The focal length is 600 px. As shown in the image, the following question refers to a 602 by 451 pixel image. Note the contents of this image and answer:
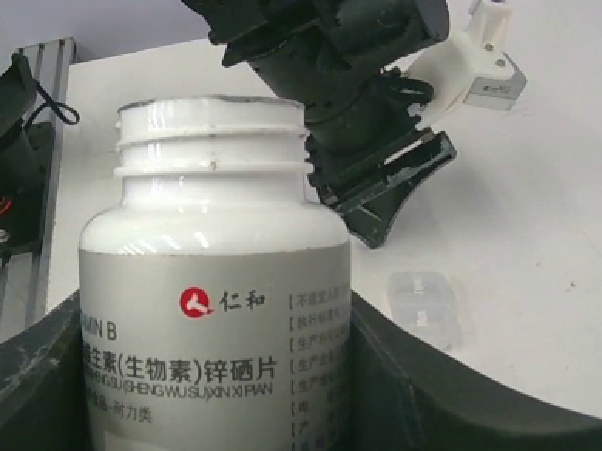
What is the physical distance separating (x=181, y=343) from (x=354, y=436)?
0.142 feet

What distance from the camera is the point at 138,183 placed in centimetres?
9.8

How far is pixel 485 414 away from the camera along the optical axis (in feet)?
0.229

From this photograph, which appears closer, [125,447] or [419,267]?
[125,447]

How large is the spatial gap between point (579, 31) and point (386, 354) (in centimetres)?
74.4

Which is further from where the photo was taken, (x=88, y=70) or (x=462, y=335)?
(x=88, y=70)

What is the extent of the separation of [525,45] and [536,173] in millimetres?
225

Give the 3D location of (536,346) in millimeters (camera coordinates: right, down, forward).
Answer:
(163, 85, 442)

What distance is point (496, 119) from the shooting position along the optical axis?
24.55 inches

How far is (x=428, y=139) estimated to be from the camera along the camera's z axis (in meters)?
0.425

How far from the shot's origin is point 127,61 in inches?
29.95

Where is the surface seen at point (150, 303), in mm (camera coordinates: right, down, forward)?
(-23, 12, 90)

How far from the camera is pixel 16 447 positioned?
7.2cm

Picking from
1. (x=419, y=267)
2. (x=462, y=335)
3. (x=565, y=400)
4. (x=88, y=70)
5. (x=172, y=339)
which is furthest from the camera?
(x=88, y=70)

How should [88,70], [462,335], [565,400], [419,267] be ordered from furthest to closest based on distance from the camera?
[88,70] > [419,267] > [462,335] > [565,400]

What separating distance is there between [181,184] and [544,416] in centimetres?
5.9

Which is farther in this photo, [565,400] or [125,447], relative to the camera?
[565,400]

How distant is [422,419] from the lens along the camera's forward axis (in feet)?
0.256

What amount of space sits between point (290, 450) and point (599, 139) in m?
0.581

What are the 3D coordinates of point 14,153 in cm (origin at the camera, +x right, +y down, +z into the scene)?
(-27.7, -7.0, 55.2)

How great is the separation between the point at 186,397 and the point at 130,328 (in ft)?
0.045

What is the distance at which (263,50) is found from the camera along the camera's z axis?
37.0 cm

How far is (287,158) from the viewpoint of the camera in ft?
0.333
